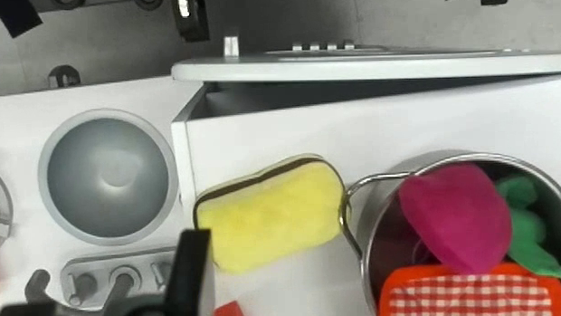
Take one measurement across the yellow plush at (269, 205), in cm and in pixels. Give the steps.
Actual size ~ 5.0 cm
Endpoints: (257, 173), (289, 256)
Apparent size = sqrt((289 - 257)**2 + (256 - 173)**2) = 89 px
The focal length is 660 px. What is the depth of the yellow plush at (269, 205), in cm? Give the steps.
Depth = focal length * actual size / apparent size = 660 * 5.0 / 89 = 37.1 cm
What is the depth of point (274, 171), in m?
0.375
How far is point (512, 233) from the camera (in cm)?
34.9
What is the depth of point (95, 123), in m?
0.780
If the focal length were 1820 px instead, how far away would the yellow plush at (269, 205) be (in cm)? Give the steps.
Depth = focal length * actual size / apparent size = 1820 * 5.0 / 89 = 102.2 cm
